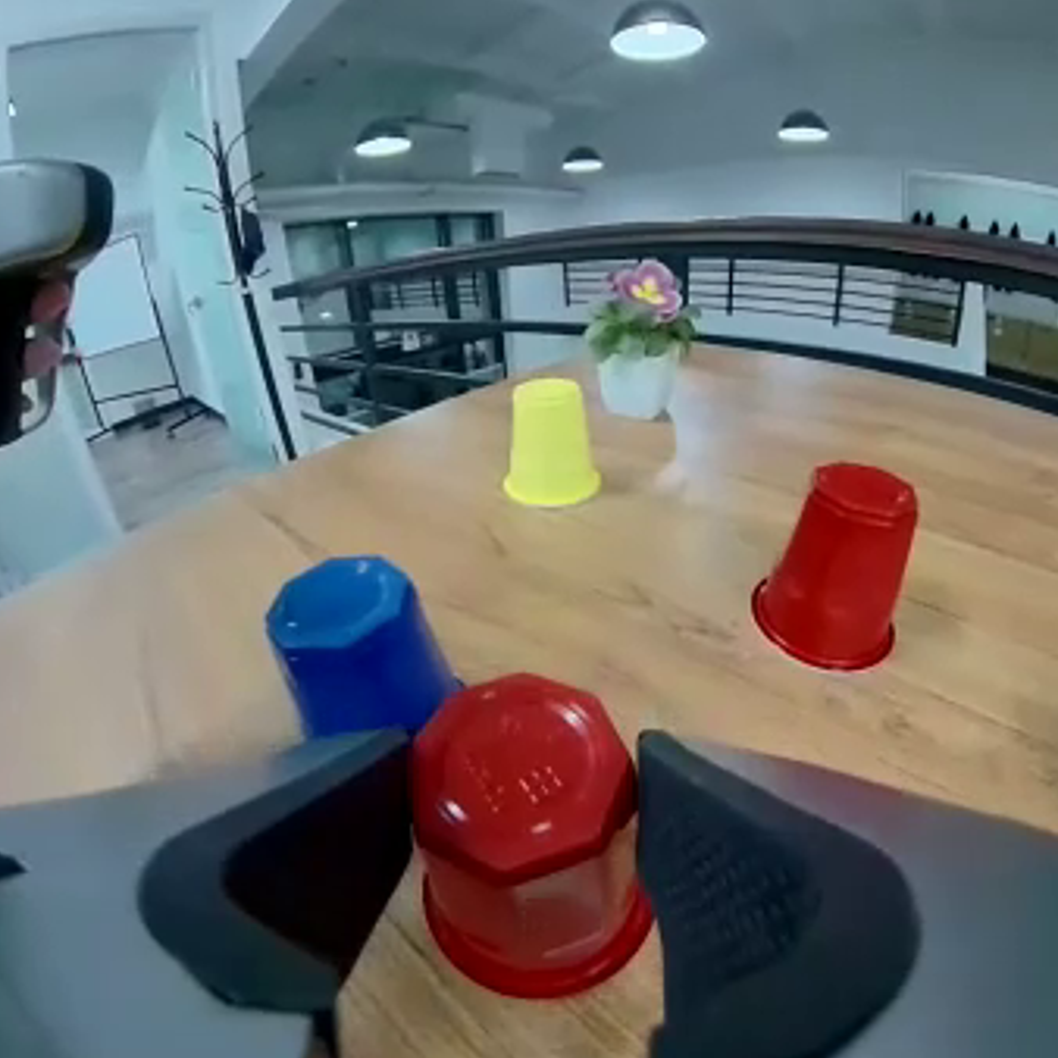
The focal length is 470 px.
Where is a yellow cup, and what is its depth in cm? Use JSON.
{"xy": [549, 421], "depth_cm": 31.7}
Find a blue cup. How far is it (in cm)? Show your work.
Pixel: (349, 630)
Edges: (288, 678), (427, 623)
Span in pixels = sqrt((427 - 288)^2 + (678 - 623)^2) = 149 px
Physical span ≈ 4.4 cm
Distance = focal length * physical span / span in pixels = 470 * 4.4 / 149 = 13.9 cm
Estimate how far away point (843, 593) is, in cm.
17.7
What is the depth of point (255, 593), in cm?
26.7
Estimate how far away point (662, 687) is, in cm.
19.3
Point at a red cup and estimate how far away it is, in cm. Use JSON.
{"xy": [536, 903], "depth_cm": 7.8}
